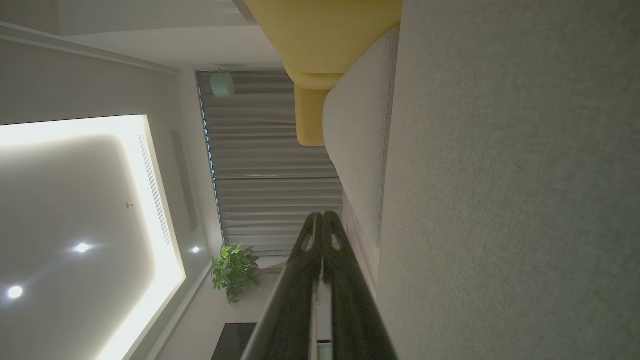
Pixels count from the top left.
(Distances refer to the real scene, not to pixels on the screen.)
Euclidean the spot at (x=257, y=90)–the spot at (x=584, y=310):
3879 mm.
the spot at (x=188, y=181) distance from lens:
3765 mm.
the spot at (x=515, y=158) camera depth:
144 mm.
nearer the camera, the spot at (x=520, y=303) or the spot at (x=257, y=90):
The spot at (x=520, y=303).
